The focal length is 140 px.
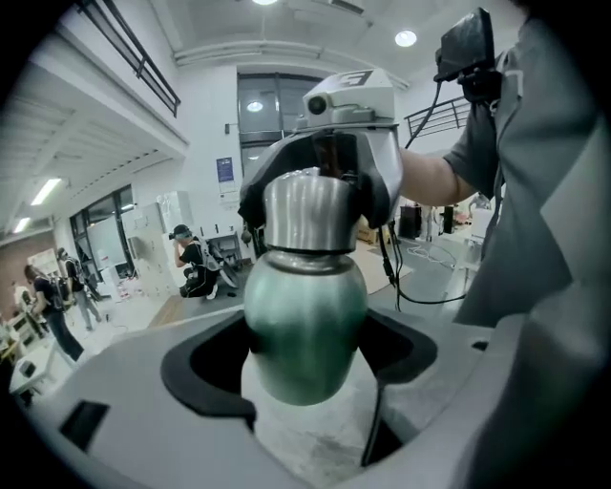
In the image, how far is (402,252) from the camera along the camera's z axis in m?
2.78

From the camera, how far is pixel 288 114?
276.4 centimetres

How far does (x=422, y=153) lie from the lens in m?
3.18

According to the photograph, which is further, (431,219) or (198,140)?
(431,219)

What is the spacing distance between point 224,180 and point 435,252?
4.65 m

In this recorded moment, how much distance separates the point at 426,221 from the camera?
3.21 meters

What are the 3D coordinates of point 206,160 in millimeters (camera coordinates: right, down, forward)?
(-1924, -1617, 2320)

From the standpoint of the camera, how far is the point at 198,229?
8.289 feet

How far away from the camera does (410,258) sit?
245.4 centimetres

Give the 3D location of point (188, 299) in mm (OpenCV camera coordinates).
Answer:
(-2020, 1004, 2037)

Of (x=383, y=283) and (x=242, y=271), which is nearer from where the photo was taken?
(x=383, y=283)

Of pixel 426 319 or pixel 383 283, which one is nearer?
pixel 426 319

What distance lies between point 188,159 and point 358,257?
3.99 m

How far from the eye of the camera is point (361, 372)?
0.77 meters

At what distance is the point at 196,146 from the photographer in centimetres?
216.9

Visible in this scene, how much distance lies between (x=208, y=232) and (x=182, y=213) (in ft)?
2.08

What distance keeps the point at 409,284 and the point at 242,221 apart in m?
3.11
